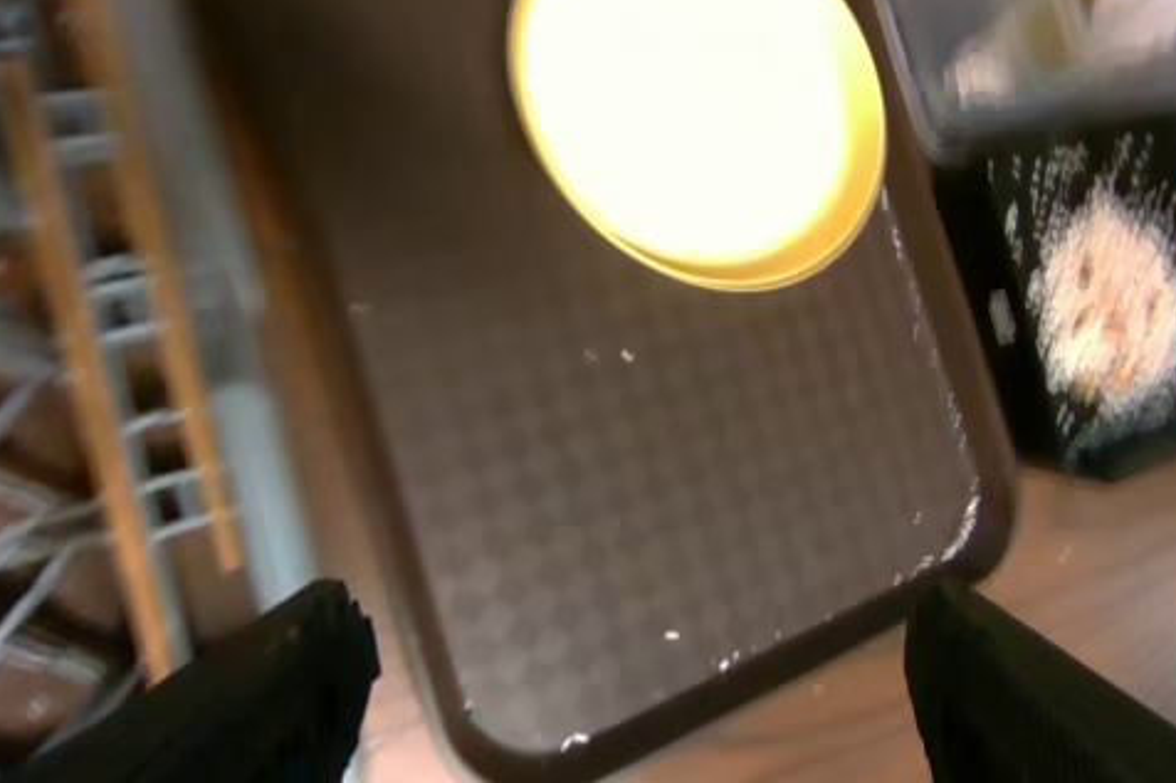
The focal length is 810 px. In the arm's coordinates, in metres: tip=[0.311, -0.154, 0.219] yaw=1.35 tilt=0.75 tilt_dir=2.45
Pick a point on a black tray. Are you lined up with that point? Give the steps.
Black tray: at (695, 463)
Where the gripper would land if lowered straight down: (385, 538)
Error right in the picture ≈ 0.127 m
Error up in the picture ≈ 0.031 m
Picture right, in the arm's axes = (cos(yaw), sin(yaw)) = (cos(1.35), sin(1.35)) = (0.219, 0.976)
Picture up, in the arm's axes = (-sin(yaw), cos(yaw)) = (-0.976, 0.219)
Move = error right · picture right + error up · picture up = 0.127 · (0.219, 0.976) + 0.031 · (-0.976, 0.219) = (-0.002, 0.131) m
New position = tip + move = (0.311, -0.154) + (-0.002, 0.131) = (0.309, -0.023) m
Length of the move = √((-0.002)² + 0.131²) = 0.131 m
Lined up (within 0.02 m)? 0.131 ≥ 0.02, so no
